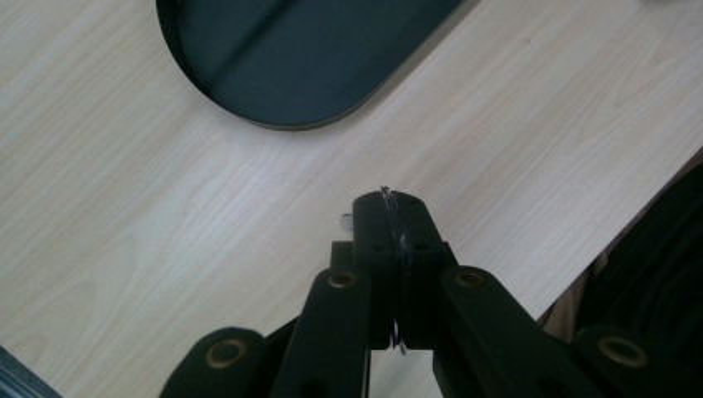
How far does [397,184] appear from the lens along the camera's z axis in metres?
0.256

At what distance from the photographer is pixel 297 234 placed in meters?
0.253

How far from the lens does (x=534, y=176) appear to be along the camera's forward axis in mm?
261

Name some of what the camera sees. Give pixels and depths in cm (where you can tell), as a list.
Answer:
- tray (251, 50): 24.4 cm
- thin metal key (387, 193)

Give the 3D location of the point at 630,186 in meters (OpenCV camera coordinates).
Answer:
(0.208, -0.010, 0.266)

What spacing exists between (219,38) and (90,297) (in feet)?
0.651

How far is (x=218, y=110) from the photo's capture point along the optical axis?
0.803 feet

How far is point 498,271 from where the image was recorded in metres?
0.263

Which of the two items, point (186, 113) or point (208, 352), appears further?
point (186, 113)

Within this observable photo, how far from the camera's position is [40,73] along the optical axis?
0.238 meters

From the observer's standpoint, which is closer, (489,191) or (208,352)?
(208,352)

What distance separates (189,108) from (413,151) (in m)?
0.157

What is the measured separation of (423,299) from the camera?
81 millimetres

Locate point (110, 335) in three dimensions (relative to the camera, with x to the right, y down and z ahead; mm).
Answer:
(-168, 95, 248)

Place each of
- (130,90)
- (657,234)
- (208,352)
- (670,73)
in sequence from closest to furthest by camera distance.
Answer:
(208,352) < (130,90) < (670,73) < (657,234)

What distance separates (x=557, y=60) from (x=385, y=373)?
0.260 metres

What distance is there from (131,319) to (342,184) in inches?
6.85

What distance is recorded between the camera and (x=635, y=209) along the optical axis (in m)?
0.267
